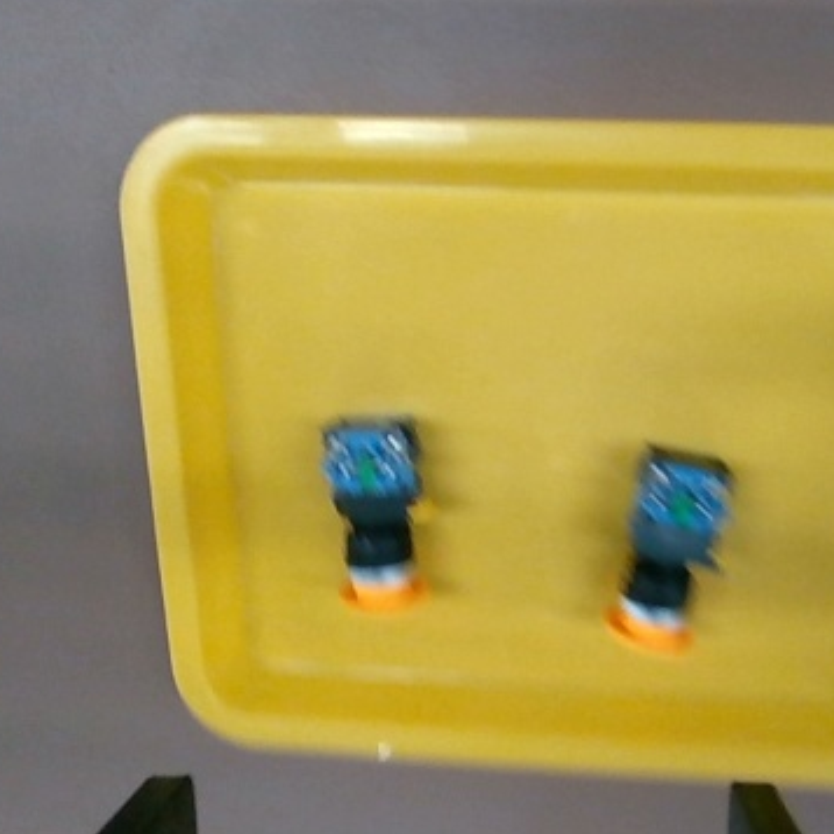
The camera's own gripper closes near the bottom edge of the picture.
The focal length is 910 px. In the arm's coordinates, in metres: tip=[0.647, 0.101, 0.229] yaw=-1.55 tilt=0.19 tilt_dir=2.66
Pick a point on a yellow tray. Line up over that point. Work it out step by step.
Yellow tray: at (797, 304)
Spot straight below the gripper: (550, 465)
Offset right in the image ~ 0.097 m
Offset up in the image ~ 0.066 m
Image right, in the arm's axes = (cos(yaw), sin(yaw)) = (cos(-1.55), sin(-1.55)) = (0.021, -1.000)
Image up, in the arm's axes = (-sin(yaw), cos(yaw)) = (1.000, 0.021)
Move = offset right * image right + offset up * image up = 0.097 * (0.021, -1.000) + 0.066 * (1.000, 0.021) = (0.068, -0.096) m
Target = tip + move = (0.647, 0.101) + (0.068, -0.096) = (0.715, 0.005) m
Distance to move = sqrt(0.068**2 + (-0.096)**2) = 0.118 m
Lined up before moving (within 0.02 m)? 0.118 >= 0.02, so no
